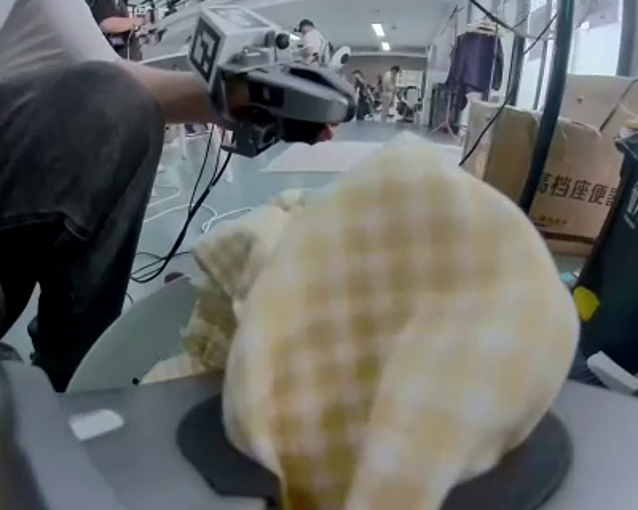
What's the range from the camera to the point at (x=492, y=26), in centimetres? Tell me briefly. From the lens, the point at (x=492, y=26) is about 139.5 cm away.
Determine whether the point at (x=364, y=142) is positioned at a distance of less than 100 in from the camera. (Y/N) Y
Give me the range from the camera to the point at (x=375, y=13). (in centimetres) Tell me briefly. The range from the camera to the point at (x=375, y=13) is 340.8 cm.
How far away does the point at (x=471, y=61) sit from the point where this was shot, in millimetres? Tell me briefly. Along the camera's viewing axis, the point at (x=471, y=61) is 1752 mm out.
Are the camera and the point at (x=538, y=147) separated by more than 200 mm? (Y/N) Y
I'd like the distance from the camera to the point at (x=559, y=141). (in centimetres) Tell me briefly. The camera is separated from the point at (x=559, y=141) by 43.9 cm.
